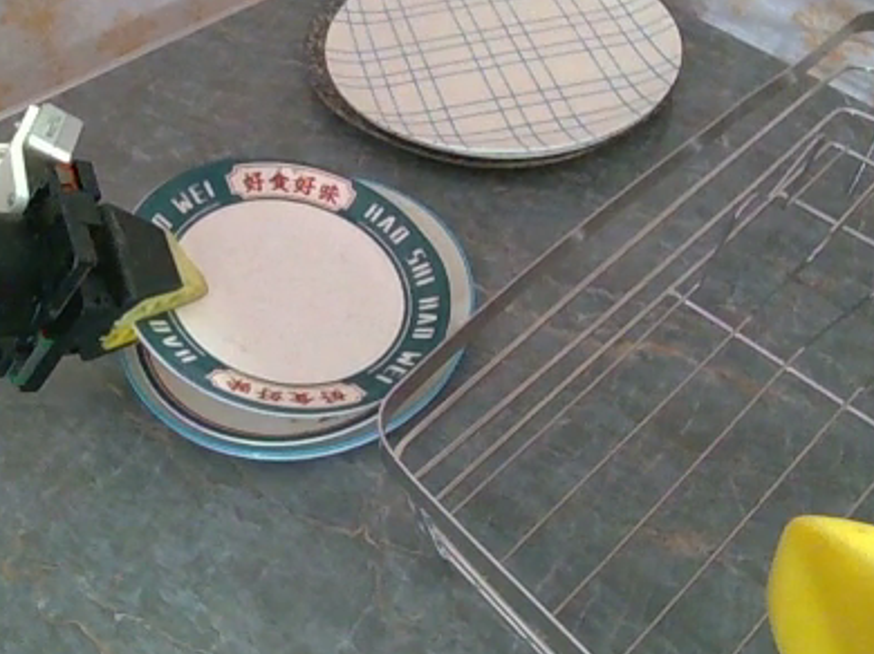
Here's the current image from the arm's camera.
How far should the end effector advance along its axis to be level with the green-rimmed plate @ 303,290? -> 35.4 centimeters.
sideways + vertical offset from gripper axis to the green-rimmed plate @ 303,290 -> 1.5 centimeters to the left, 16.9 centimeters down.
